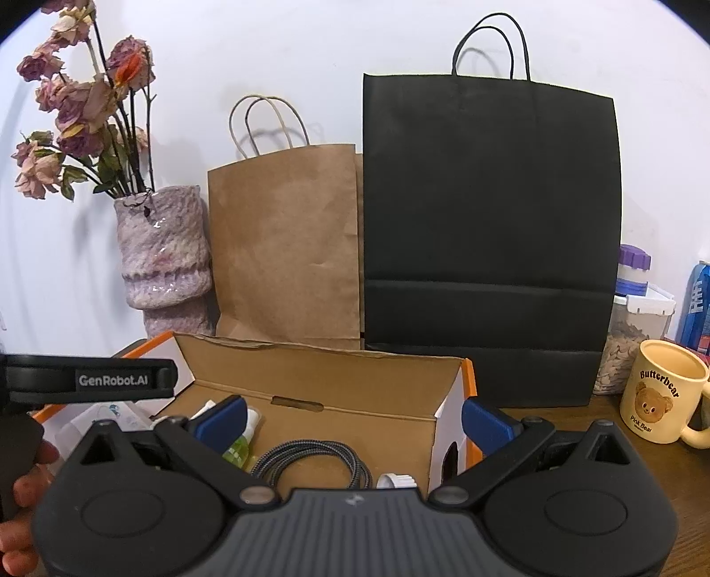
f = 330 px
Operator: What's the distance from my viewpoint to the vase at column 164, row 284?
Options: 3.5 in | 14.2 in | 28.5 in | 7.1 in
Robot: 14.2 in
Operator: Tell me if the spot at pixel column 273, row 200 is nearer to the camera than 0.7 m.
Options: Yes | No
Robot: Yes
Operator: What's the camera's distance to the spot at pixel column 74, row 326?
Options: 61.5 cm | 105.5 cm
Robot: 61.5 cm
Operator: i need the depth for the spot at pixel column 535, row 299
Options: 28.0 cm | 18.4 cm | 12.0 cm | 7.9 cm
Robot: 28.0 cm
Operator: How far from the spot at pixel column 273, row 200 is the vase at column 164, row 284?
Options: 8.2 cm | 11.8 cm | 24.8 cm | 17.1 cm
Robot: 17.1 cm
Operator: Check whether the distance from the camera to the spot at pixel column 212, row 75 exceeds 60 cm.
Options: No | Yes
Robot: No
